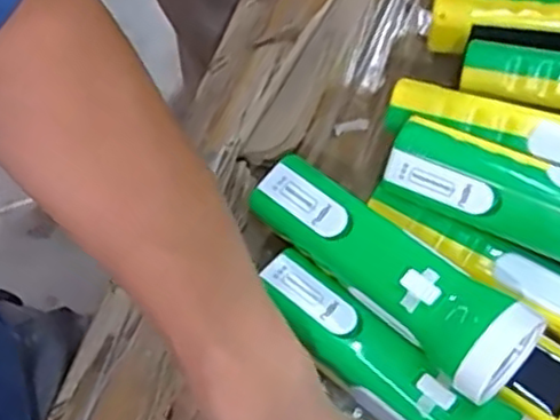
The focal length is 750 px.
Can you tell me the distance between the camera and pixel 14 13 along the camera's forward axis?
0.321m

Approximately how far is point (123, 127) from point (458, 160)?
0.177 meters

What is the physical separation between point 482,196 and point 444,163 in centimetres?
2.6

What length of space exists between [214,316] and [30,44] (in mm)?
142

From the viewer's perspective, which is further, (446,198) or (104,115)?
(446,198)

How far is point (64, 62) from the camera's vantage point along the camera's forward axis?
0.328 meters

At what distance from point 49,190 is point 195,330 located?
9.4cm

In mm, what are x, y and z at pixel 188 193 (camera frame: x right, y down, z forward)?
(-41, -7, 335)

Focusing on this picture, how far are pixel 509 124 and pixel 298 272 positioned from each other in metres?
0.139

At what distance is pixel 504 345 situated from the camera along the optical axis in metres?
0.358

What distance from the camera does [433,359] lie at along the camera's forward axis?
369 millimetres

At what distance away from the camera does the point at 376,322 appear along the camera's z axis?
1.300 feet

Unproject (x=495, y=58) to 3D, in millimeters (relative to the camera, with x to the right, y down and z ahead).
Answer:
(123, -86, 440)

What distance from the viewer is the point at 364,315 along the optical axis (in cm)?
39.8

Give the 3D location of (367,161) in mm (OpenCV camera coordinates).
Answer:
(56, -31, 488)

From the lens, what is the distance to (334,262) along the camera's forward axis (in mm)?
396

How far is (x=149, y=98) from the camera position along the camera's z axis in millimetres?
339

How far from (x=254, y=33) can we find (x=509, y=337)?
277mm

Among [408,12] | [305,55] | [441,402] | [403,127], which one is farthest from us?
[408,12]

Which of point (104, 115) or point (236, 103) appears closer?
point (104, 115)

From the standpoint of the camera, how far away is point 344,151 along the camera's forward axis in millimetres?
487

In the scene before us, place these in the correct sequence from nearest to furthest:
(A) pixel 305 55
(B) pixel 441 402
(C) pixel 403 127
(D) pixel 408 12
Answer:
1. (B) pixel 441 402
2. (C) pixel 403 127
3. (A) pixel 305 55
4. (D) pixel 408 12

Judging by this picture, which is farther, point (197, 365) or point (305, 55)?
point (305, 55)
